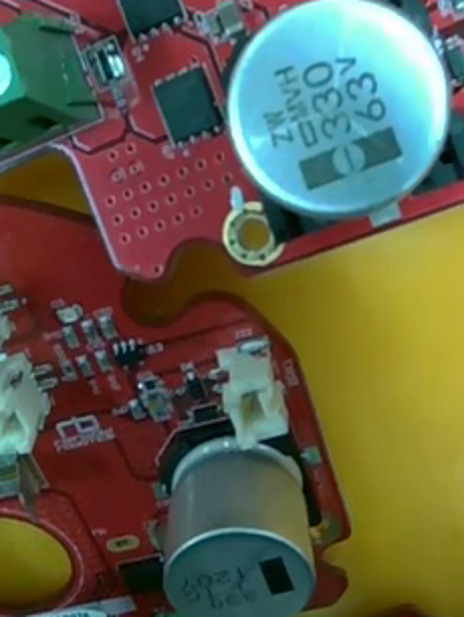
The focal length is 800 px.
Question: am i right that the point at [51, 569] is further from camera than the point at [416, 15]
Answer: Yes

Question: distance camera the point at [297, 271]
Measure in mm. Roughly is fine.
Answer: 96 mm

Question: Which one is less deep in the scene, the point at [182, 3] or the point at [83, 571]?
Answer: The point at [182, 3]

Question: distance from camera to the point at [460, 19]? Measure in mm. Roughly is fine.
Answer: 68 mm

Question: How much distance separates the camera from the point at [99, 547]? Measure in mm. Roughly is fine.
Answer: 105 mm

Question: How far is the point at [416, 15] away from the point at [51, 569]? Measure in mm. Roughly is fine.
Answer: 86 mm

